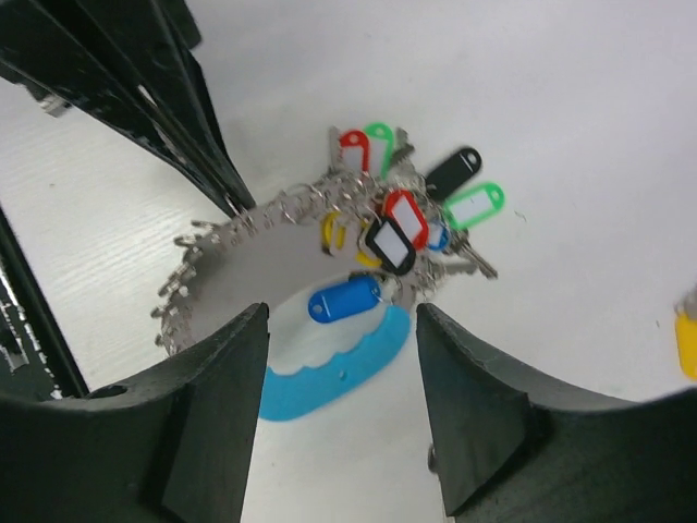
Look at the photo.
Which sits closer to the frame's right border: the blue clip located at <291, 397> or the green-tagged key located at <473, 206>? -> The green-tagged key.
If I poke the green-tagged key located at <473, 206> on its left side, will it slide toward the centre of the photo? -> No.
